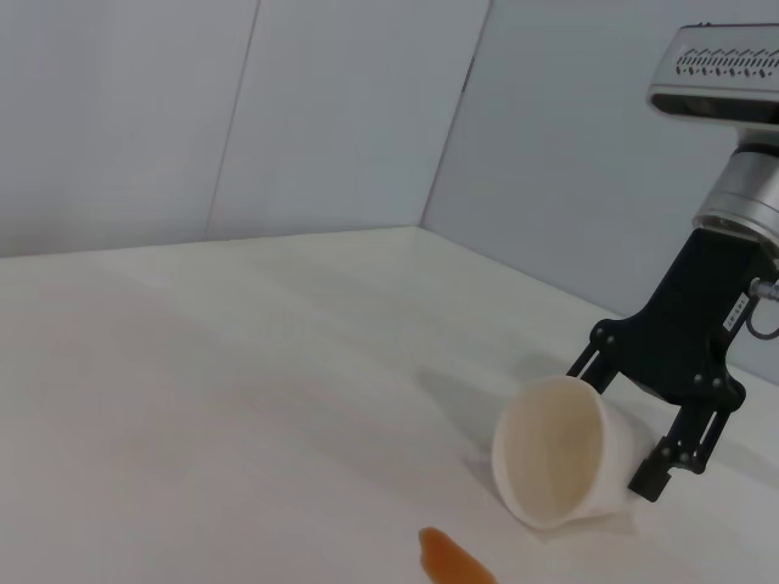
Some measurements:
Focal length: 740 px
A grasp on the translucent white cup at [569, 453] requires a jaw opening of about 8 cm.
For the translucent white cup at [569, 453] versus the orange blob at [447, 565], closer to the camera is the orange blob.
